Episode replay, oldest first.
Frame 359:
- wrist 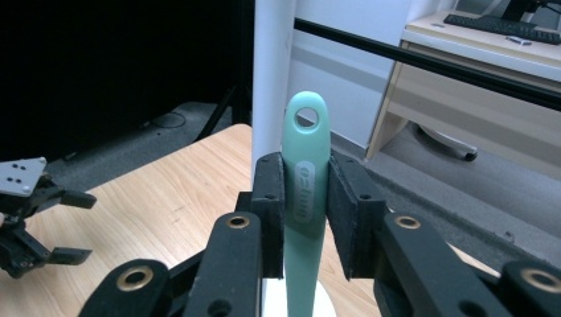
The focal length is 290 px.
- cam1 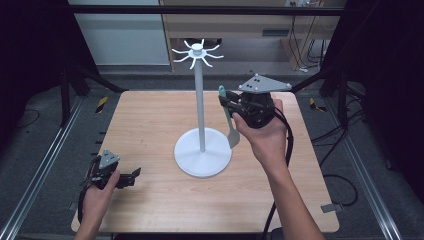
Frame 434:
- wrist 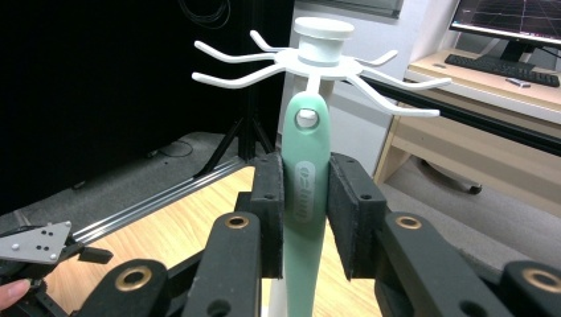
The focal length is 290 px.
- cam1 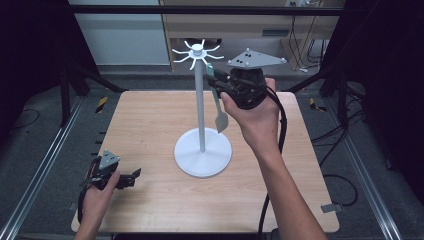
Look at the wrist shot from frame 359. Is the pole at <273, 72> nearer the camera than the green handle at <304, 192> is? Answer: no
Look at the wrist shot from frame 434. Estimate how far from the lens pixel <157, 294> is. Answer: 5.2 cm
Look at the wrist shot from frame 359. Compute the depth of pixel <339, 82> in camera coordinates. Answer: 156.2 cm
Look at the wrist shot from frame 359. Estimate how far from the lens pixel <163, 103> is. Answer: 174.5 cm
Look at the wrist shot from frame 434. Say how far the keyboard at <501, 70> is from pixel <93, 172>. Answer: 201.2 cm
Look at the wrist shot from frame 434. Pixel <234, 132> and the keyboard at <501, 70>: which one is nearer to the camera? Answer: the keyboard at <501, 70>
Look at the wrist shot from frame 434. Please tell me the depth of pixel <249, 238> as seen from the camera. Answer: 6.4 cm
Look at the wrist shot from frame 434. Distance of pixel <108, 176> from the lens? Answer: 166.0 cm
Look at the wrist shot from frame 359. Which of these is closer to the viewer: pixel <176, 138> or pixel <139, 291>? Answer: pixel <139, 291>
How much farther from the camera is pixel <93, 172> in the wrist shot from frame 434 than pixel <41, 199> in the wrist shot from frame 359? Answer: 112.9 cm
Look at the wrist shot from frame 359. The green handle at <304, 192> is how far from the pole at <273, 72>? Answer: 7.2 cm
